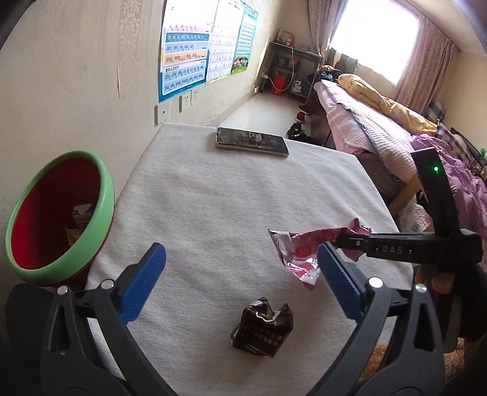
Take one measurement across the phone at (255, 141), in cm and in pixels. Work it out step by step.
Physical size: about 16.0 cm
Edge pixels: (216, 136), (287, 146)
Size in the image = sqrt((287 - 216)^2 + (146 - 136)^2) = 72 px
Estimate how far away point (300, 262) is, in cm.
18.8
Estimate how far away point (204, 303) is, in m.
0.174
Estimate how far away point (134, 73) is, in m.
0.435
